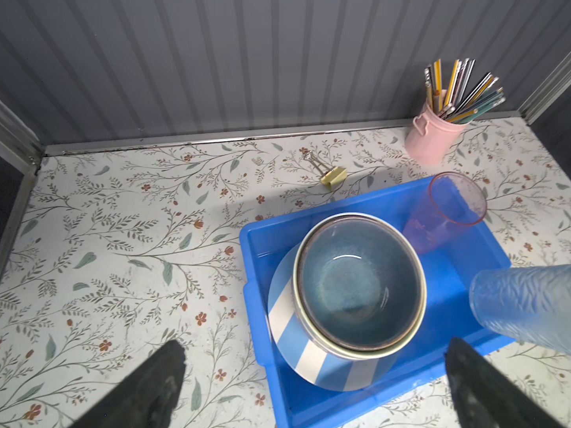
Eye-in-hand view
For the fingers to line up with the striped plate at (334, 373), the hand should shift 0.031 m right.
The TCP, moving up or down in the tool frame to center on the striped plate at (334, 373), needs to go 0.249 m down.
The left-right offset of the bright-blue rectangular plastic bin at (463, 259) with respect to the end effector is 0.262 m right.
